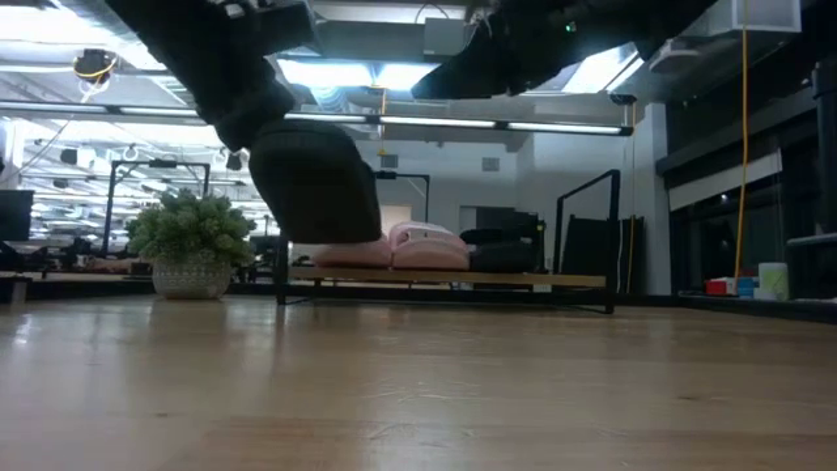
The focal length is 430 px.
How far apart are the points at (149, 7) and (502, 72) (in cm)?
25.1
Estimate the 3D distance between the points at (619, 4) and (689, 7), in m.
0.067
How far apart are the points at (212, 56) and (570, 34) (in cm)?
27.8
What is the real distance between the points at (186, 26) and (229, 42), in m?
0.030
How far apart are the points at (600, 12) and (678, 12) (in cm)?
7.8
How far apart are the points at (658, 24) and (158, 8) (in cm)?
37.6
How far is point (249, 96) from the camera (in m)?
0.274
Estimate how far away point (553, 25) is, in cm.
34.7
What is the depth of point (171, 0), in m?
0.284
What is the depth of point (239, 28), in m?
0.309
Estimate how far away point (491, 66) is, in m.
0.341
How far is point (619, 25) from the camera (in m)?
0.351
